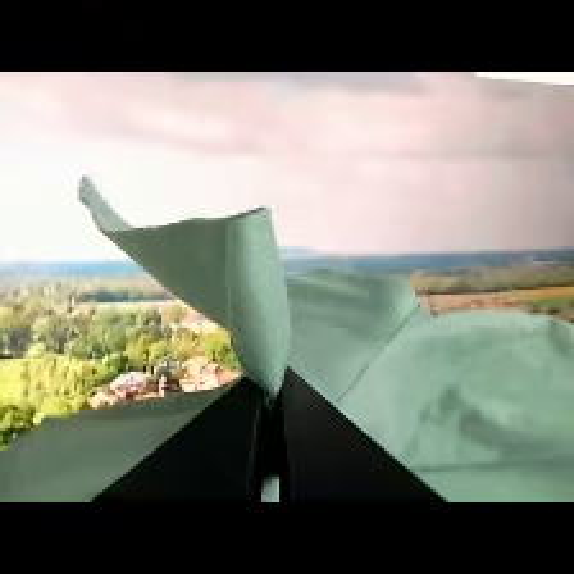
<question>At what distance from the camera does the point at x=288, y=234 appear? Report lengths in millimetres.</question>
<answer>The camera is 422 millimetres from the point at x=288, y=234.</answer>
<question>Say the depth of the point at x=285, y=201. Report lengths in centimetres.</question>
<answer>That's 42.8 centimetres.</answer>
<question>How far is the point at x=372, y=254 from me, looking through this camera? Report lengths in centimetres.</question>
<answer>It's about 44.0 centimetres away.</answer>
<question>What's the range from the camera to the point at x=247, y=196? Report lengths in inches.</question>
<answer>Looks like 16.5 inches.</answer>
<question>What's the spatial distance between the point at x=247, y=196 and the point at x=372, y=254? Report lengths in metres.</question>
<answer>Approximately 0.099 metres.</answer>
